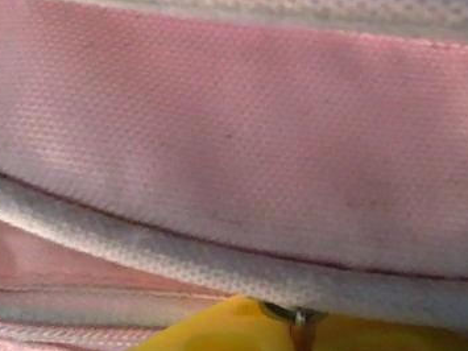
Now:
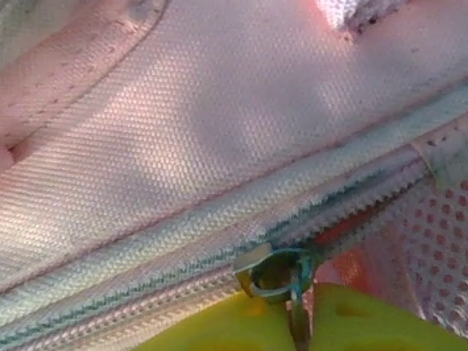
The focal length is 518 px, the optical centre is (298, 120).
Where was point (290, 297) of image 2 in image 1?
on the gripper
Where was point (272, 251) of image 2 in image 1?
moved
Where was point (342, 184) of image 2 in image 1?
moved
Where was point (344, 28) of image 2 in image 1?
moved
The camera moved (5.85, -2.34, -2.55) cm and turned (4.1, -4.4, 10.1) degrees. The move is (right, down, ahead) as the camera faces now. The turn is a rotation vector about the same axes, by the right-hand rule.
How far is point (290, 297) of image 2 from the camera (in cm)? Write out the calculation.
Same point in image 1: it moves with the camera, so can't triangulate
Depth by eye ≈ 8.1 cm
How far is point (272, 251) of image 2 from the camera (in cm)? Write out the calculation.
Same point in image 1: it moved, so can't triangulate
Depth by eye ≈ 8.1 cm
